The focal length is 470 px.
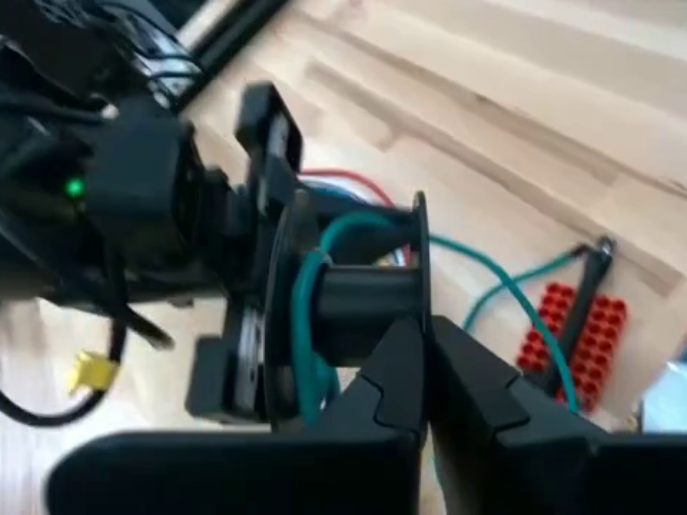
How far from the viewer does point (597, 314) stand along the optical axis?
9.73 inches

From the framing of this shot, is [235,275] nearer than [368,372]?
No

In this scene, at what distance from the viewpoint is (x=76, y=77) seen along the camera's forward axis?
0.52m

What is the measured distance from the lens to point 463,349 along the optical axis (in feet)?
0.27

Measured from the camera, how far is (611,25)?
0.34 metres

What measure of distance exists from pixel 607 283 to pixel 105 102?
0.57 meters

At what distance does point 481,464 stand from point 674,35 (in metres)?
0.37

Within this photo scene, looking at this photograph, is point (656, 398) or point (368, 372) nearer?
point (368, 372)

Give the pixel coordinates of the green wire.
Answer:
(504, 276)

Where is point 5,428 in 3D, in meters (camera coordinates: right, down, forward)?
(-0.350, 0.178, 0.513)

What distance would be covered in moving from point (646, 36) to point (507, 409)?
0.37 meters

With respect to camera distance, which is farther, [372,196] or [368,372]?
[372,196]

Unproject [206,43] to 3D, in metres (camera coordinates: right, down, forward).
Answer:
(-0.179, -0.283, 0.626)

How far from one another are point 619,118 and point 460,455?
31.2 cm

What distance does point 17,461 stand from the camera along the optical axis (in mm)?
477

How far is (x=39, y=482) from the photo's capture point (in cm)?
44.7

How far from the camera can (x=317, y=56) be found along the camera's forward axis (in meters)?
0.52

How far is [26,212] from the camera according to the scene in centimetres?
19.6
